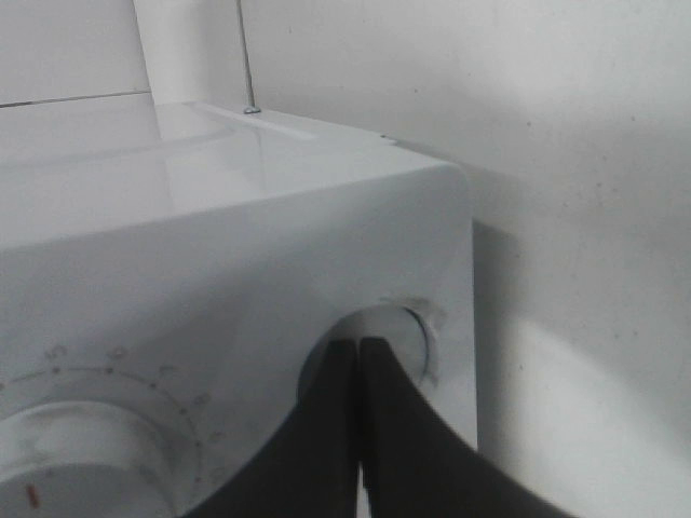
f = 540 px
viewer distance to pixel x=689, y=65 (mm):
91
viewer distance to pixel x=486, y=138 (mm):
141
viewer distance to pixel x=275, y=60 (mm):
285
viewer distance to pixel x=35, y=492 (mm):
80
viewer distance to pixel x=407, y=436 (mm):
80
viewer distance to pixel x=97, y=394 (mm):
95
